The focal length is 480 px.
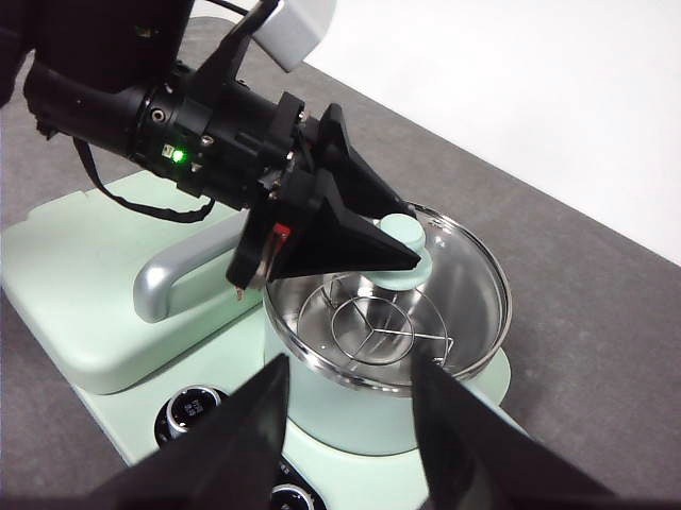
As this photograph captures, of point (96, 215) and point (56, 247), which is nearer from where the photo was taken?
point (56, 247)

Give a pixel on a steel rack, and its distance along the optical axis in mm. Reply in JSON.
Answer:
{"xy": [367, 324], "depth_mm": 369}

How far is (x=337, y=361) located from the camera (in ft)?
1.124

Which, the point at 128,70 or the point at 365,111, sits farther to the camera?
the point at 365,111

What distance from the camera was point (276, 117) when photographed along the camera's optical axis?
23.8 cm

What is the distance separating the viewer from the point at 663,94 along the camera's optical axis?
0.525 meters

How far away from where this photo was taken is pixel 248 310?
0.383m

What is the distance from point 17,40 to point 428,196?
1.604ft

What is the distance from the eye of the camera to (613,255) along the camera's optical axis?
58.8 cm

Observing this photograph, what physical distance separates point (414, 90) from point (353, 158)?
1.670 feet

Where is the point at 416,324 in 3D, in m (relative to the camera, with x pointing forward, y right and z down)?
(0.371, 0.052, 0.055)

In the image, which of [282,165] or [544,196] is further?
[544,196]

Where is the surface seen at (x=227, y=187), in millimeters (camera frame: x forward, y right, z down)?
(240, -61, -33)

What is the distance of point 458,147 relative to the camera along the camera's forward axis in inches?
28.46

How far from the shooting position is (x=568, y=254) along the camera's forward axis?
0.579 meters

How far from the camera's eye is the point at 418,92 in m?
0.737

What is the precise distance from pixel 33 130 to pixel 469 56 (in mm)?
576

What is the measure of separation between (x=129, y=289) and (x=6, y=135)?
40.5 centimetres
